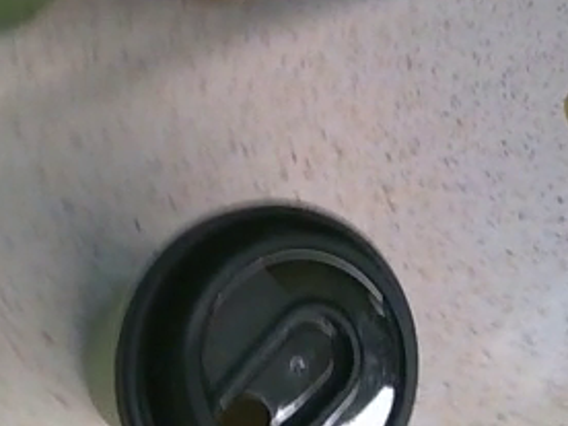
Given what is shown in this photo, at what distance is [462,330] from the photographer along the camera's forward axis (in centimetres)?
38.7

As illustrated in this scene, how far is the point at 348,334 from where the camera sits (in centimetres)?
21.6

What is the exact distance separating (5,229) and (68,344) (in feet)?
0.166

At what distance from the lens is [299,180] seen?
0.362m

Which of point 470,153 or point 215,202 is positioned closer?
point 215,202

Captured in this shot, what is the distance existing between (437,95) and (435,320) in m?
0.111

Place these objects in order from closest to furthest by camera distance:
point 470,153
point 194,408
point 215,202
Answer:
1. point 194,408
2. point 215,202
3. point 470,153

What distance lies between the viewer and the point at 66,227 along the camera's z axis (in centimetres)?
31.4

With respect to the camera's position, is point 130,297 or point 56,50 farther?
point 56,50

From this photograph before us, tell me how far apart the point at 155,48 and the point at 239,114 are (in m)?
0.047

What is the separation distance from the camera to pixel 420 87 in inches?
15.76

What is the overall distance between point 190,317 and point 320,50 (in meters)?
0.213

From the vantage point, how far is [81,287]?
1.025 ft

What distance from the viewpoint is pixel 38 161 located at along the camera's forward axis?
1.025 feet

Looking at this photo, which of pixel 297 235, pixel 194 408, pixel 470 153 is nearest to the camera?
pixel 194 408

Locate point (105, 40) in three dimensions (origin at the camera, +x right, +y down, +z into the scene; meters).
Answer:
(-0.075, -0.073, 0.333)

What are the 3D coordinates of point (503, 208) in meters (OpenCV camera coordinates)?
(0.110, -0.002, 0.410)

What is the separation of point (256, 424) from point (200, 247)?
47 mm

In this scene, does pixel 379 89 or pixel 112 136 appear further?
pixel 379 89

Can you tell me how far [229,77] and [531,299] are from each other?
0.618 ft

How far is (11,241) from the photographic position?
303mm

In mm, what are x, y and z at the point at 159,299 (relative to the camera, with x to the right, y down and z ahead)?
(-32, 22, 202)

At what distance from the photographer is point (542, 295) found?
1.352 feet
